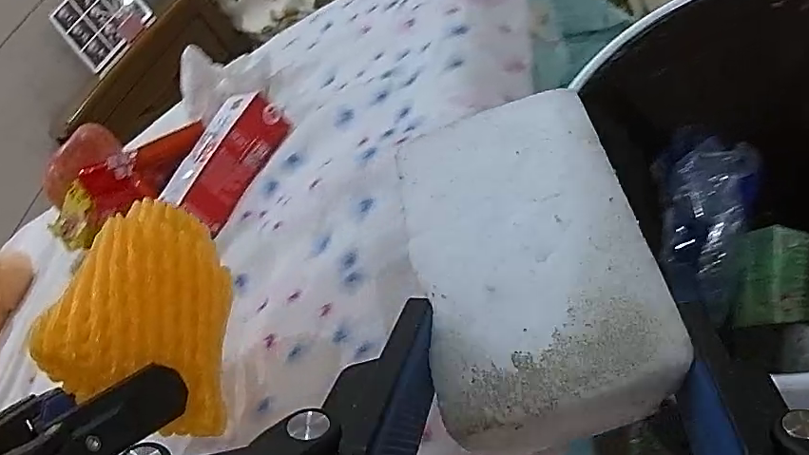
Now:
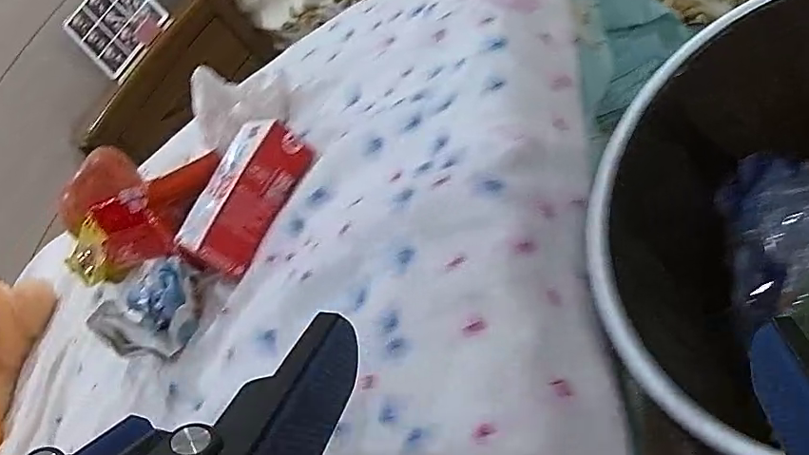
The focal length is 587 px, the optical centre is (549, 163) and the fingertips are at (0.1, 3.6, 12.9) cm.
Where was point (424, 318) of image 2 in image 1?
[378, 255]
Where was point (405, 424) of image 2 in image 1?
[356, 341]
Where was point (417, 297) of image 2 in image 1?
[374, 238]
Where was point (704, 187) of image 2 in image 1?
[642, 159]
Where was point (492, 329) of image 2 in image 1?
[438, 264]
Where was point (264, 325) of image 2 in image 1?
[236, 271]
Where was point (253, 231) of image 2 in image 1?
[230, 192]
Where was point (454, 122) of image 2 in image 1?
[417, 94]
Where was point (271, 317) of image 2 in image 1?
[243, 264]
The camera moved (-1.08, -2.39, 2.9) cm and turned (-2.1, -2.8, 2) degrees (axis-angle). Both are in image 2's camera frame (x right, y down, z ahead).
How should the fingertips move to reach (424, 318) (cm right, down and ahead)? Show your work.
Match in image 1: (378, 255)
Lens distortion: small
Without the rotation = (378, 255) rotated by (2.1, 2.8, -2) degrees = (412, 237)
Shift in y = 237 - 318 = -81 px
Pixels from centre = 237 - 163 = 74 px
Depth = (focal length × move down - pixels from centre × move ahead) / shift = (587 × (-2.39) - 74 × 2.9) / (-81) = (-1402.93 - 214.6) / (-81) = -1617.53 / (-81) = 20.0 cm
Right of the camera ≈ -4.4 cm
Down from the camera ≈ 5.5 cm
From the fingertips = (right, down, depth) - fingertips = (-4.4, 5.5, 20.0) - (0.1, 3.6, 12.9) = (-4.5, 1.9, 7.1) cm
Between the fingers? no
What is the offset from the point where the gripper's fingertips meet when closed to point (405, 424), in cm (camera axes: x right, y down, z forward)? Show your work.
Match in image 1: (356, 341)
Lens distortion: too large to triangulate
Depth by eye ≈ 16.7 cm
Right of the camera ≈ -4.5 cm
Down from the camera ≈ 8.2 cm
From the fingertips = (right, down, depth) - fingertips = (-4.5, 8.2, 16.7) - (0.1, 3.6, 12.9) = (-4.6, 4.6, 3.8) cm
Between the fingers? no
